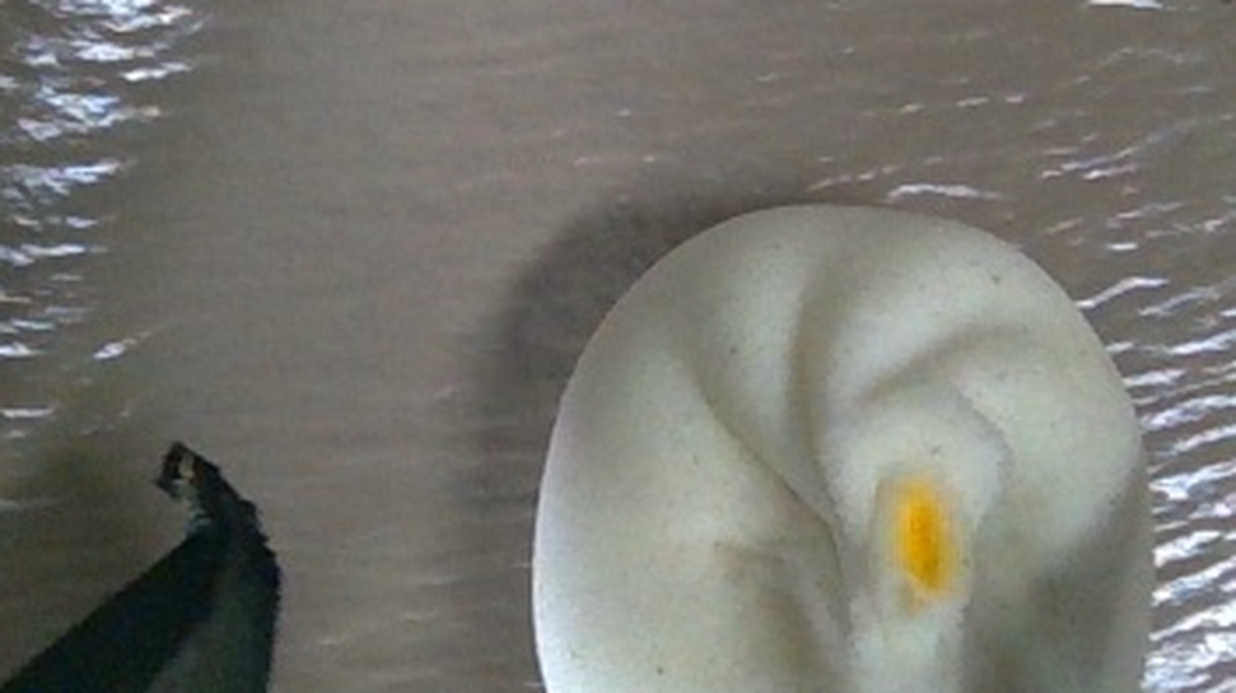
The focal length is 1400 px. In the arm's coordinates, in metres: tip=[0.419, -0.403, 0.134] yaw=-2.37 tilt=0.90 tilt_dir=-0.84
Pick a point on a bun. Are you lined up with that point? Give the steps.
Bun: at (845, 575)
Going straight down, the gripper lands at: (806, 556)
Error right in the picture ≈ 0.001 m
Error up in the picture ≈ -0.003 m
Picture right, in the arm's axes = (cos(yaw), sin(yaw)) = (cos(-2.37), sin(-2.37)) = (-0.717, -0.697)
Picture up, in the arm's axes = (-sin(yaw), cos(yaw)) = (0.697, -0.717)
Move = error right × picture right + error up × picture up = 0.001 × (-0.717, -0.697) + (-0.003) × (0.697, -0.717) = (-0.003, 0.001) m
Goal = tip + move = (0.419, -0.403) + (-0.003, 0.001) = (0.416, -0.402) m
Distance to move = √((-0.003)² + 0.001²) = 0.003 m
Lined up (within 0.02 m)? 0.003 < 0.02, so yes
